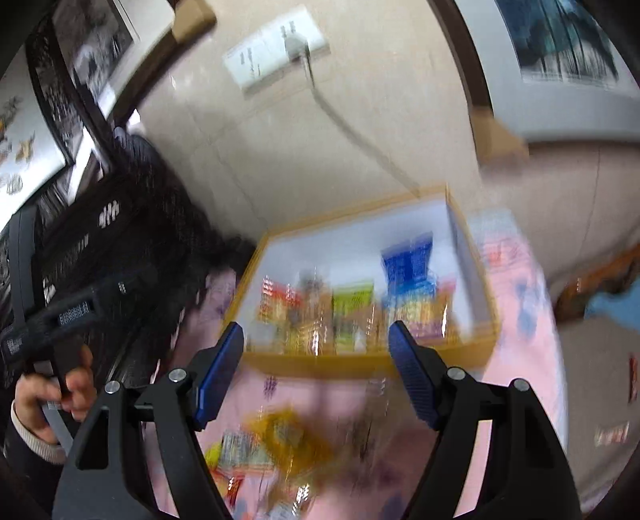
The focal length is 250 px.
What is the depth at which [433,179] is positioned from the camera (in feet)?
1.275

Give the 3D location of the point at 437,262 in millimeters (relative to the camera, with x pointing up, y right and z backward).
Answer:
(-1, 197, -374)

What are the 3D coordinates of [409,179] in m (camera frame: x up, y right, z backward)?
(0.148, 0.164, -0.402)

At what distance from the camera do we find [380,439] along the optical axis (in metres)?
0.203

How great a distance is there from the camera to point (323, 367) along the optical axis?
252mm

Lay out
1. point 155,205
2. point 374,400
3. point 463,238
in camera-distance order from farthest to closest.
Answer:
point 155,205 > point 463,238 > point 374,400

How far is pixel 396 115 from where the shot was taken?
326 millimetres

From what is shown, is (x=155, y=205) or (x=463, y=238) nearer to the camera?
(x=463, y=238)

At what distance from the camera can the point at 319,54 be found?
0.911 feet

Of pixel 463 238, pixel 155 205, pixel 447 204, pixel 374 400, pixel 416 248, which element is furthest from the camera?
pixel 155 205

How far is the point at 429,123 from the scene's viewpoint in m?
0.319

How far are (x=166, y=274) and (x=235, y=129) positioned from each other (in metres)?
0.379

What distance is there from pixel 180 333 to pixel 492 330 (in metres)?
0.637

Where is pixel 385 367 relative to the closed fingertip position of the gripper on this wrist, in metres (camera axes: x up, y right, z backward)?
(-0.068, 0.066, -0.094)

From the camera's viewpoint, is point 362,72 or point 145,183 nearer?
point 362,72

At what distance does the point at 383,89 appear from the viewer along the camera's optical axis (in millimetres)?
300

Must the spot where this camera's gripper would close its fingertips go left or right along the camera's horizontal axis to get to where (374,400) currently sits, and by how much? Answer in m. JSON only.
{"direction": "right", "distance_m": 0.059}

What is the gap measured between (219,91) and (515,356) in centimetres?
62.2

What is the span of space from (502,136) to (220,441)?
0.641 m

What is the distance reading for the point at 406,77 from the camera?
0.904ft

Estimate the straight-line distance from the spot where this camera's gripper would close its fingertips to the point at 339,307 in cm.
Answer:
25.8

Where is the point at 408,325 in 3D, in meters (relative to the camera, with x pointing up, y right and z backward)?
(-0.074, 0.105, -0.265)

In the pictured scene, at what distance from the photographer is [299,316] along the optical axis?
0.371m

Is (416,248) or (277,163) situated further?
(277,163)

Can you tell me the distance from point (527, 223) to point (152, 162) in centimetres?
79.9

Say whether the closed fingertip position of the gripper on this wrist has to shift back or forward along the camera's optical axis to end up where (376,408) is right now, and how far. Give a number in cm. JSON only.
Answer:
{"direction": "forward", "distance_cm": 9.4}

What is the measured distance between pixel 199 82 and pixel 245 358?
1.602 ft
